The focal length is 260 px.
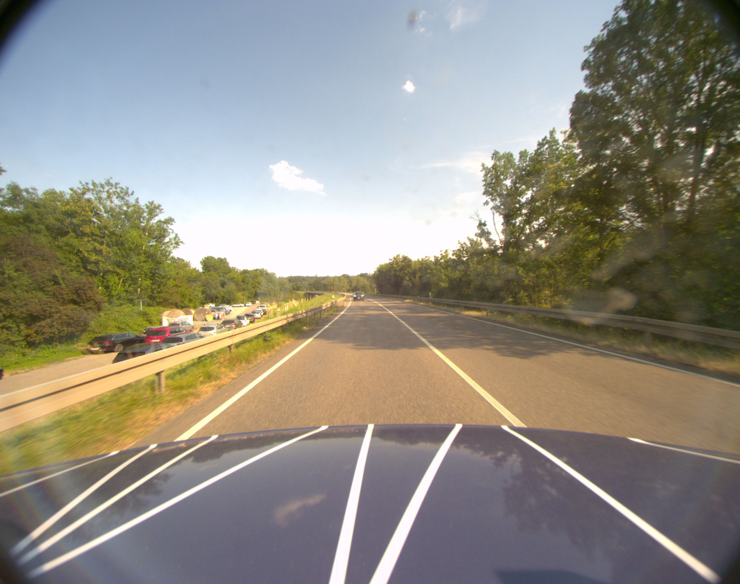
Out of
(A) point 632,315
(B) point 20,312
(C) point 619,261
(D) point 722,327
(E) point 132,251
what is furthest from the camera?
(E) point 132,251

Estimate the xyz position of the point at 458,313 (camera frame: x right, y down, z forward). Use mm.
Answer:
(5611, 1225, 16810)

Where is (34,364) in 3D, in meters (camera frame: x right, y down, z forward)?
(-21.95, 4.52, 16.93)

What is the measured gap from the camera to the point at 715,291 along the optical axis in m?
6.39

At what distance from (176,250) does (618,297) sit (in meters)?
56.3

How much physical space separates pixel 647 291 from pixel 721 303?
1.43 meters

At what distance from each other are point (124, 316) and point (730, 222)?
43639 mm

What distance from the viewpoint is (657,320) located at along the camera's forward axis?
7.27 m

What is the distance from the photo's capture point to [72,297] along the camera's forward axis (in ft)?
64.4

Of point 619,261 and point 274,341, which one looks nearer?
point 274,341

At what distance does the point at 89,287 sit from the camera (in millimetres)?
19849

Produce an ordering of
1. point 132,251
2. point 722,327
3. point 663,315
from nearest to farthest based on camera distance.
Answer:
point 722,327, point 663,315, point 132,251

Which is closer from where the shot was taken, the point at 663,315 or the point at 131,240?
the point at 663,315

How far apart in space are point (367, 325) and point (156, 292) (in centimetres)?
4594

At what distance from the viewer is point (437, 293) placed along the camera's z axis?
30.8m

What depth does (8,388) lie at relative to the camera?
12.9m

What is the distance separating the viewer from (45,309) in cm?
1830

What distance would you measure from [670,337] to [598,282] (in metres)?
6.55

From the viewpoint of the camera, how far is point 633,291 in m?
8.72

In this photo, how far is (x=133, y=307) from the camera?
107 feet

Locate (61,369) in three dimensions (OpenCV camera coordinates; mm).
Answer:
(-19262, 4630, 16133)

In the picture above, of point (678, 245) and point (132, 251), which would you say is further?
point (132, 251)

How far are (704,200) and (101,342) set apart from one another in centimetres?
3330
